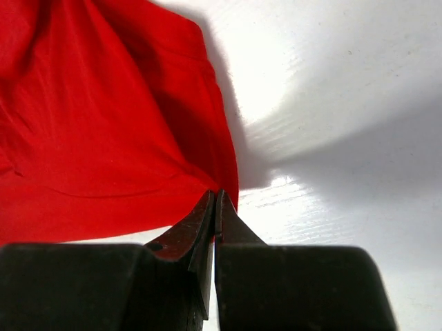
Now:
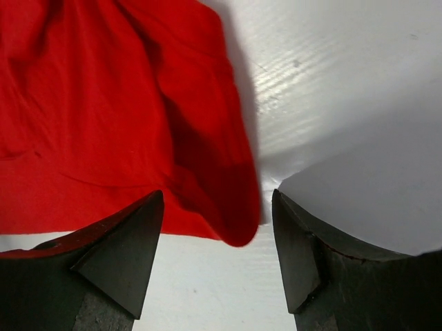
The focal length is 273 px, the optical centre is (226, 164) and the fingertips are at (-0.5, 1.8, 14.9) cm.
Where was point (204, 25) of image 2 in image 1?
[189, 34]
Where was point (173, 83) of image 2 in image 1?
[160, 86]
